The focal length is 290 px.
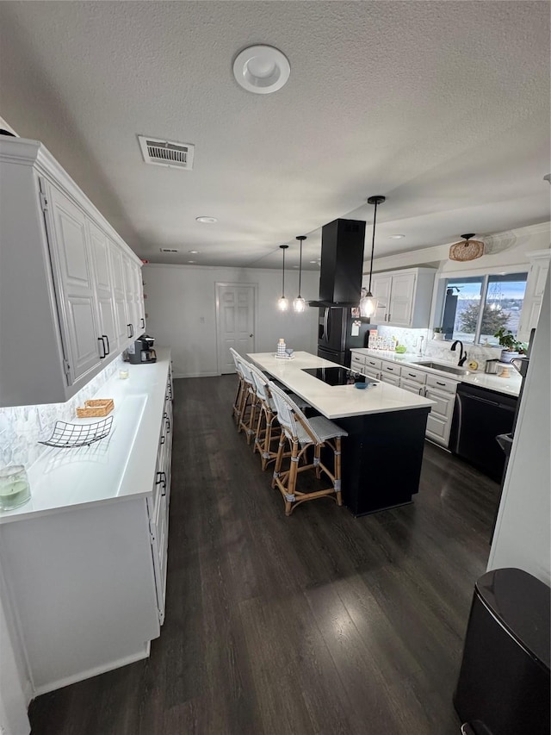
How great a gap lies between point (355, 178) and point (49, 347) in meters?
1.97

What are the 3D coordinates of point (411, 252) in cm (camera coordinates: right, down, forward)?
(221, -186, 465)

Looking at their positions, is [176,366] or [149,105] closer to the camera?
[149,105]

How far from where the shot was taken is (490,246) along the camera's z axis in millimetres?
3482

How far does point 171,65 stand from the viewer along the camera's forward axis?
1.00 metres

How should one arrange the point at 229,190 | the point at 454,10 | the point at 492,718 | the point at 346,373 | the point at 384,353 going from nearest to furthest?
the point at 454,10, the point at 492,718, the point at 229,190, the point at 346,373, the point at 384,353

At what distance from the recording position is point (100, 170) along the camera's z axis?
1.80 meters

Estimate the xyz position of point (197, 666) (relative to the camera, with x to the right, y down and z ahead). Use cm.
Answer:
(-38, 144, 138)

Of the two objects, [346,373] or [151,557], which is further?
[346,373]

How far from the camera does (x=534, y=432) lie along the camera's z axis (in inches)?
45.2

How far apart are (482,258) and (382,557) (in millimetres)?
3633

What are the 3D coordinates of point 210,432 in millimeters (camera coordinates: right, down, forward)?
(-886, 881, 3914)

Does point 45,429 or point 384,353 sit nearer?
point 45,429

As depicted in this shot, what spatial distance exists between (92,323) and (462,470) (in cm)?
359

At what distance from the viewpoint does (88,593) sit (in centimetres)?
129

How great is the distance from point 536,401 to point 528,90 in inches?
47.0

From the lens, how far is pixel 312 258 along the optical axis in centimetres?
538

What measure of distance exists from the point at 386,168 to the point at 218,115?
1050 mm

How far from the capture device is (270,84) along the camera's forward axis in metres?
1.07

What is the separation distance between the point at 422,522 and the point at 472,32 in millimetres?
2751

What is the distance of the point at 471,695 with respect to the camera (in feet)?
3.75

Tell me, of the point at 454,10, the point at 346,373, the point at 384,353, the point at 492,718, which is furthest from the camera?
the point at 384,353

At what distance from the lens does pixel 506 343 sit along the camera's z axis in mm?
3268
